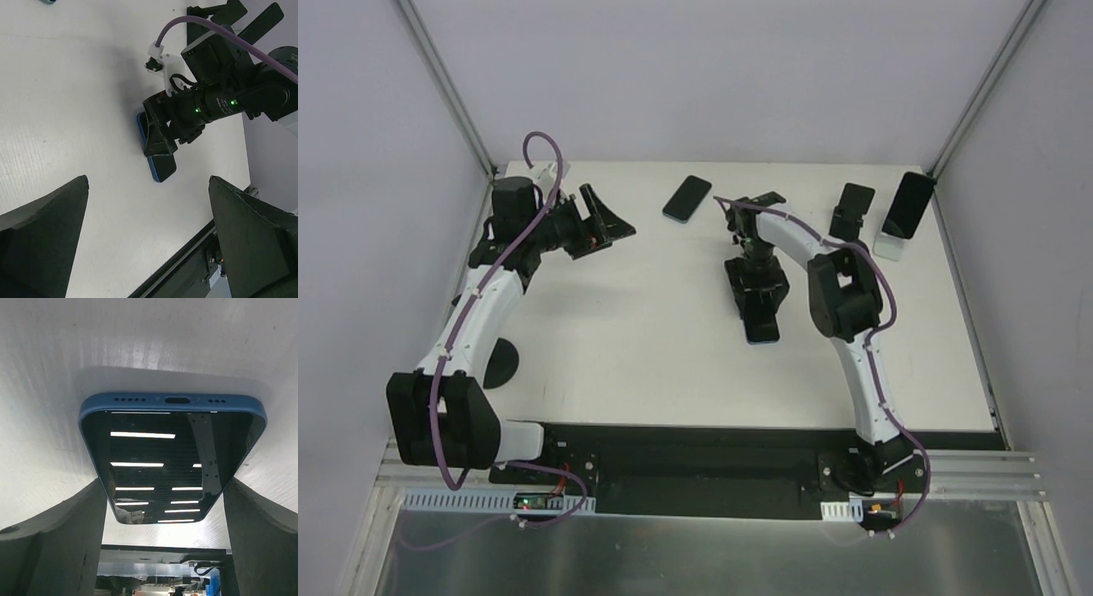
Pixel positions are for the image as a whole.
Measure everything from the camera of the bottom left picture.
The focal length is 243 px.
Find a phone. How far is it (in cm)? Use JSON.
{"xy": [174, 431], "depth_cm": 9.0}
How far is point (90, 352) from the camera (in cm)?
6.9
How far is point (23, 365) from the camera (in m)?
0.07
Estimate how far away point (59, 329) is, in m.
0.06
